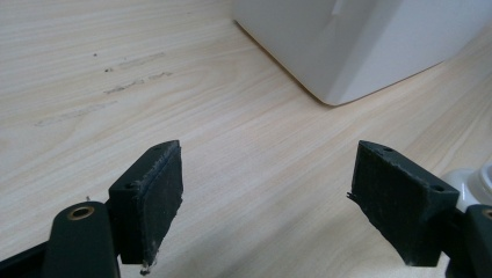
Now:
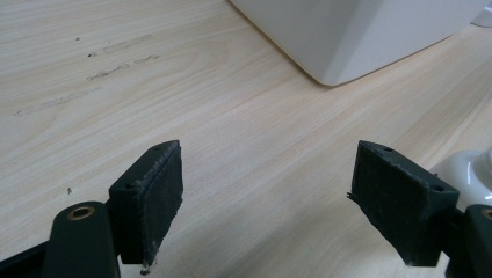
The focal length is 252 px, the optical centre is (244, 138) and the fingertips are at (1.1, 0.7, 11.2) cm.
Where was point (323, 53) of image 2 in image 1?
[327, 75]
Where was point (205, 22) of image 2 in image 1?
[215, 42]
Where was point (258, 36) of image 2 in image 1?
[264, 57]
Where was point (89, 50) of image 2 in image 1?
[106, 65]
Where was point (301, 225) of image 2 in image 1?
[307, 236]
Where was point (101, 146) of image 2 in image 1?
[118, 157]
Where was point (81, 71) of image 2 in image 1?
[99, 85]
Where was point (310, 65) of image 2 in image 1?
[314, 85]
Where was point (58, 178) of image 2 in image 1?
[77, 187]
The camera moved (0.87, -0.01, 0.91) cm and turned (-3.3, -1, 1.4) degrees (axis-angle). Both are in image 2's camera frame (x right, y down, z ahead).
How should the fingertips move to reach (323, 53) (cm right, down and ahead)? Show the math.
In image 1: (327, 75)
Lens distortion: small
Without the rotation = (327, 75) rotated by (3.3, 1, -1.4) degrees = (332, 57)
Disparity in x = 332 - 323 = 9 px, too small to triangulate
Depth ≈ 17.0 cm
Right of the camera = (x - centre x) × depth / focal length = (323 - 244) × 17.0 / 252 = 5.3 cm
Down from the camera = (y - centre y) × depth / focal length = (53 - 138) × 17.0 / 252 = -5.7 cm
Offset = (right, down, depth) - fingertips = (5.3, -5.7, 17.0) - (1.1, 0.7, 11.2) = (4.2, -6.4, 5.8) cm
Would closing now pinch that exact spot? no
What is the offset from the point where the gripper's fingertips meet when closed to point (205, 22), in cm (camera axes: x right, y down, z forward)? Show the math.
In image 1: (215, 42)
Lens distortion: small
Without the rotation = (215, 42) rotated by (3.3, 1, -1.4) degrees = (216, 26)
Disparity in x = 216 - 205 = 11 px
Pixels from centre = 216 - 244 = -28 px
Depth = (focal length × move right - pixels from centre × move ahead) / disparity = (252 × 0.87 - (-28) × 0.91) / 11 = (219.24 - (-25.48)) / 11 = 244.72 / 11 = 22.2 cm
Right of the camera = (x - centre x) × depth / focal length = (205 - 244) × 22.2 / 252 = -3.4 cm
Down from the camera = (y - centre y) × depth / focal length = (22 - 138) × 22.2 / 252 = -10.2 cm
Offset = (right, down, depth) - fingertips = (-3.4, -10.2, 22.2) - (1.1, 0.7, 11.2) = (-4.5, -10.9, 11.0) cm
Would closing now pinch that exact spot? no
